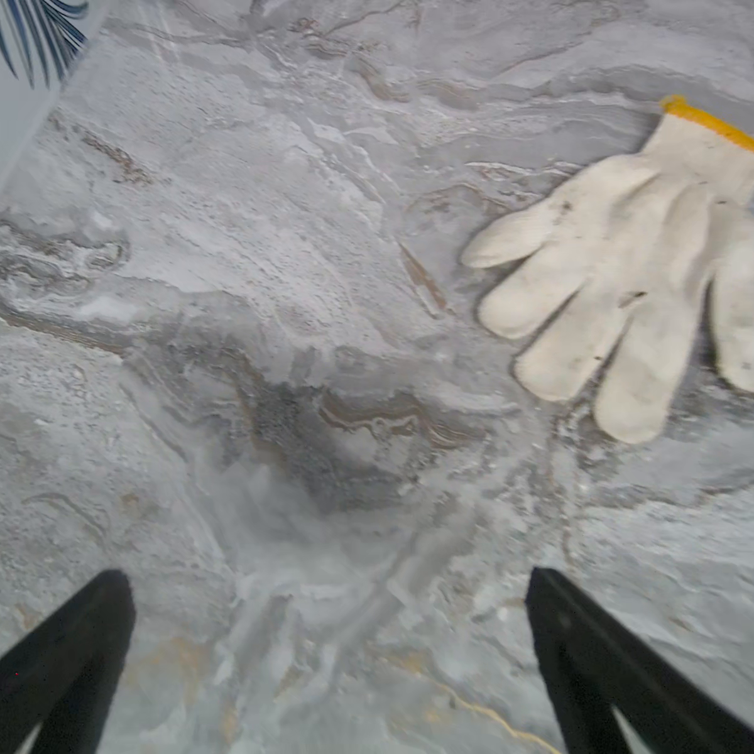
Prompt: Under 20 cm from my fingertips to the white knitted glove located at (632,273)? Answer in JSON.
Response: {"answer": false}

